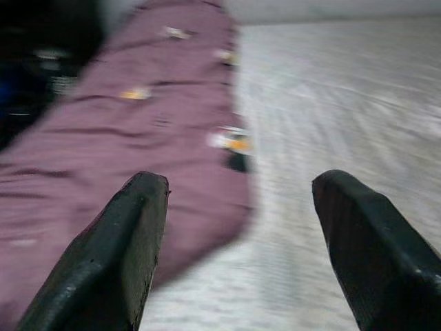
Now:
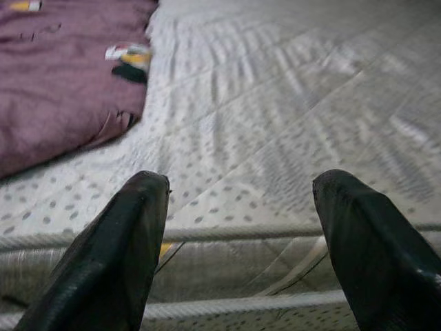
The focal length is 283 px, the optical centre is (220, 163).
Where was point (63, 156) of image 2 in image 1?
[205, 256]
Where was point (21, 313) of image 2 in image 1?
out of view
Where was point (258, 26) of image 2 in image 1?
[337, 86]
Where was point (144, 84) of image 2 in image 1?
[252, 171]
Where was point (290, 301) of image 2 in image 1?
out of view
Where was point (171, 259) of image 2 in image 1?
out of view
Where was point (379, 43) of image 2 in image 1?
out of view
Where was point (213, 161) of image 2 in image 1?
hidden
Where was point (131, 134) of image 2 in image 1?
[255, 229]
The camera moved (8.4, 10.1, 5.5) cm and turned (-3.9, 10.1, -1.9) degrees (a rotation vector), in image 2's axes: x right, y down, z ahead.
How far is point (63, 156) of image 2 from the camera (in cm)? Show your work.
Same point in image 1: (205, 256)
Lens distortion: small
With the camera's turn undone = (205, 256) rotated by (3.9, -10.1, 1.9) degrees = (152, 236)
Disparity in x = 152 - 63 = 89 px
Pixels from centre = 152 - 220 = -68 px
Depth = (focal length * move right - pixels from centre * move ahead) / disparity = (283 * 8.4 - (-68) * 5.5) / 89 = (2377.2 - (-374)) / 89 = 2751.2 / 89 = 30.9 cm
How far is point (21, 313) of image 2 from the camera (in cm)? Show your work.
Same point in image 1: out of view, so can't triangulate
Depth: about 24.3 cm
